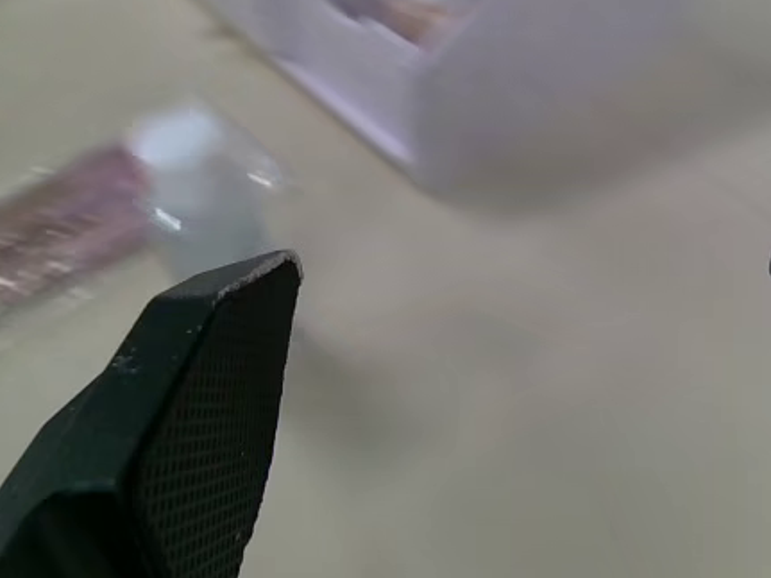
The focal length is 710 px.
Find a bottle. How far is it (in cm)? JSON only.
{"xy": [203, 208], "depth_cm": 19.0}
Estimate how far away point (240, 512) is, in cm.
7.4
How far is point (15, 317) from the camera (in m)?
0.263
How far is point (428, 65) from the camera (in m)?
0.271
